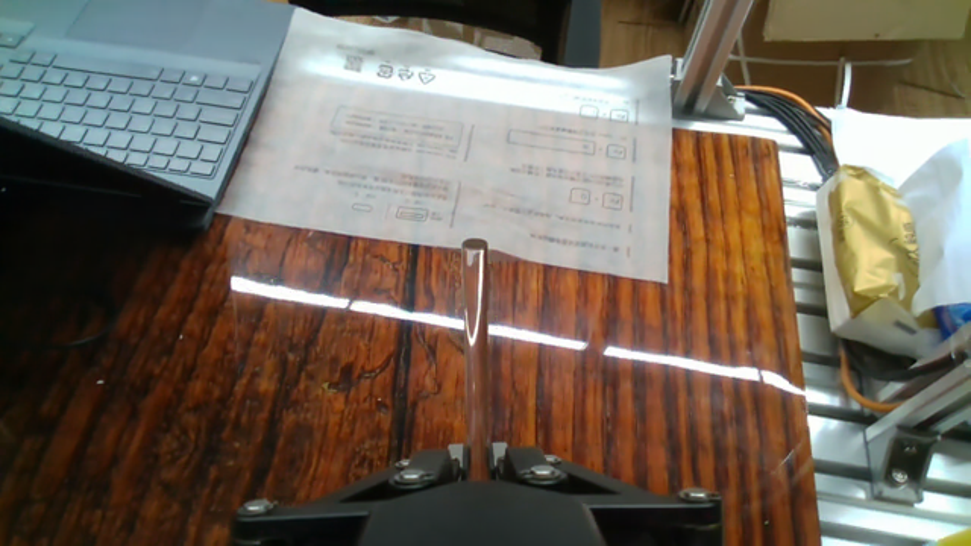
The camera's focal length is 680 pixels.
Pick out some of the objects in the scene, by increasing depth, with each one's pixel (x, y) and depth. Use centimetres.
- gold foil packet: [874, 234]; 46.9 cm
- gray laptop: [137, 105]; 55.5 cm

